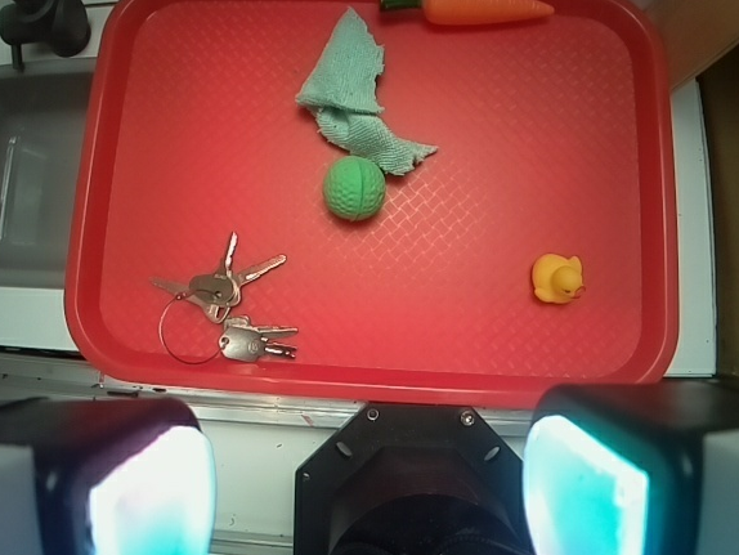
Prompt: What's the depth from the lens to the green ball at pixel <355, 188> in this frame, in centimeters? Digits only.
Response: 28.2

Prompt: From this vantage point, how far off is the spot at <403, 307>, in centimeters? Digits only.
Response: 30.0

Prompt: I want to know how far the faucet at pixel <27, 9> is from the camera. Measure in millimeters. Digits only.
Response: 278

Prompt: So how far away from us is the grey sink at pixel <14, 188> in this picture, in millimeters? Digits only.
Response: 313

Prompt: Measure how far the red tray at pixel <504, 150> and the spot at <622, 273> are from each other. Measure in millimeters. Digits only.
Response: 124

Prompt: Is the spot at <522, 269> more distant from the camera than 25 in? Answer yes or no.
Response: No.

